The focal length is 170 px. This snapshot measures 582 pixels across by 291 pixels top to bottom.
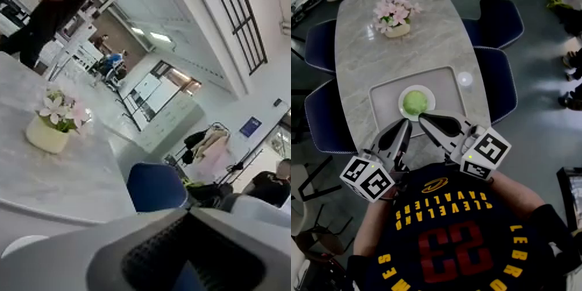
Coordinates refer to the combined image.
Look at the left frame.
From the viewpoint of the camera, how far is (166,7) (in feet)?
9.75

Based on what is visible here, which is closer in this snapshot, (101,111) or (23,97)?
(23,97)

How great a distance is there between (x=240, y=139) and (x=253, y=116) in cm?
58.7

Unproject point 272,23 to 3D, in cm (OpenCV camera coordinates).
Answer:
(284.1, -281.3, 278.6)

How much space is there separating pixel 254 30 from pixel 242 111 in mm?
1828

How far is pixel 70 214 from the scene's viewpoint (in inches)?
16.71

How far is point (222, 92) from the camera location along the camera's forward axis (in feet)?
12.19

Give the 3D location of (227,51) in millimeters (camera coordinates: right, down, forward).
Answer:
(1498, -1774, 2782)

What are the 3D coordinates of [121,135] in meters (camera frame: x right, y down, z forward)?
(-0.516, -0.209, 3.858)

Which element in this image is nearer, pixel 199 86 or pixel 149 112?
pixel 199 86

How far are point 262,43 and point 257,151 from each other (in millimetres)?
2507

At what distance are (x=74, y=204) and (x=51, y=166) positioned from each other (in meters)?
0.13

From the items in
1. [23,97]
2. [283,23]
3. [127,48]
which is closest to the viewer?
[23,97]

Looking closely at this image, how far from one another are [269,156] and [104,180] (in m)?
3.27

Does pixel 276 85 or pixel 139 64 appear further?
pixel 139 64

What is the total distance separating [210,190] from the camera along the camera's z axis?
9.385ft

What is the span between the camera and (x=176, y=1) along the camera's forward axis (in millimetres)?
2379

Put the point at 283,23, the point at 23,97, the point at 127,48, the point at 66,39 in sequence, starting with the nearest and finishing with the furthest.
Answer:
the point at 23,97
the point at 66,39
the point at 283,23
the point at 127,48

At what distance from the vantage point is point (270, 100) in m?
2.97

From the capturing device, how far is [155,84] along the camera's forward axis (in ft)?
17.08

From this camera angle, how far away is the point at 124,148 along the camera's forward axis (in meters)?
3.45

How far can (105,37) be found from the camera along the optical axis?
5.08 metres

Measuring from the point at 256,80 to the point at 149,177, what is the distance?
3.73 metres
